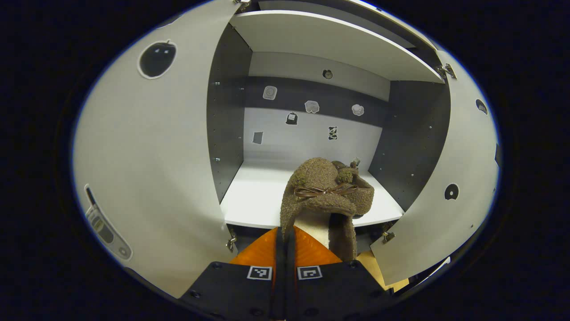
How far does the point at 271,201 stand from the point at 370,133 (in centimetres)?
45.0

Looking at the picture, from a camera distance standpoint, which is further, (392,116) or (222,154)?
(392,116)

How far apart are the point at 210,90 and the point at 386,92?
0.567m

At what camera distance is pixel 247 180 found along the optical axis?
0.402 meters

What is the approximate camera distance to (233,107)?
0.308 metres

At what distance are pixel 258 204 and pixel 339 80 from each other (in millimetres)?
492

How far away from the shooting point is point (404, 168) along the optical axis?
1.146 feet

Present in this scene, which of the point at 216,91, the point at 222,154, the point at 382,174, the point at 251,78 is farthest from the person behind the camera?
the point at 382,174

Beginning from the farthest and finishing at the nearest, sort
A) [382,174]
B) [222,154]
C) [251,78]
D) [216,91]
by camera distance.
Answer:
[382,174]
[251,78]
[222,154]
[216,91]

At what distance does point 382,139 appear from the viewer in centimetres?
46.1

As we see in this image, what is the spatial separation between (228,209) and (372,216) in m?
0.367

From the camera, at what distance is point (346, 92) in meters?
0.399

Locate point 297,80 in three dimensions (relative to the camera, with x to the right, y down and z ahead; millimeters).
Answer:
(39, -292, 378)

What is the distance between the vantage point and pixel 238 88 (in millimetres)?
305

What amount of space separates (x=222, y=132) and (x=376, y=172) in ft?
1.849

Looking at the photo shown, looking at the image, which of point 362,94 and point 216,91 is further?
point 362,94

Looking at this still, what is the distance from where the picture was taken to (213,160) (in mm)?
248

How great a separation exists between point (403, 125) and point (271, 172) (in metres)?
0.505

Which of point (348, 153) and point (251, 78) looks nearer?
point (251, 78)

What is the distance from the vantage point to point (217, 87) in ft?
0.661

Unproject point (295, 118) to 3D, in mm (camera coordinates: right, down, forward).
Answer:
(36, -162, 444)

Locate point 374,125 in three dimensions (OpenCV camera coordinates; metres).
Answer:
(0.344, -0.161, 0.451)

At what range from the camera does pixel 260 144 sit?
0.481 meters
